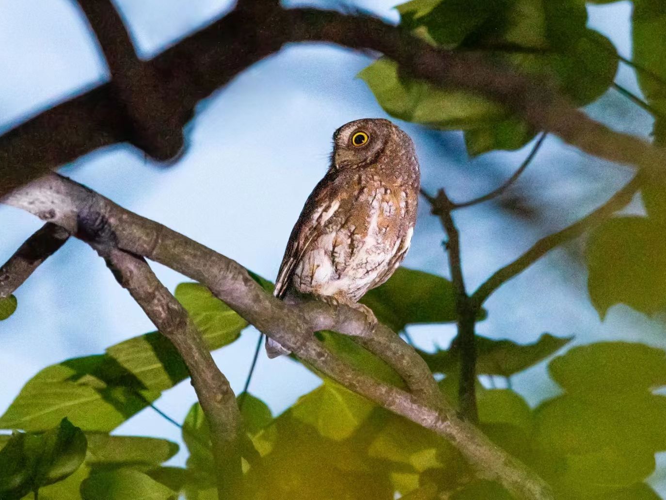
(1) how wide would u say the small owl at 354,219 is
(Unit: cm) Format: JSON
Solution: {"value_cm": 8.2}
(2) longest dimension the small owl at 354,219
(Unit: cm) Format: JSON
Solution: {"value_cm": 19.6}
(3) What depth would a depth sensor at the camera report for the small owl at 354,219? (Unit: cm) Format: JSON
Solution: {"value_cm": 73.7}
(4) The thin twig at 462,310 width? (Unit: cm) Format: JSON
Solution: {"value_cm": 1.2}
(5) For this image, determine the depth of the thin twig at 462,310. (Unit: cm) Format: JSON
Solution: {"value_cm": 65.1}
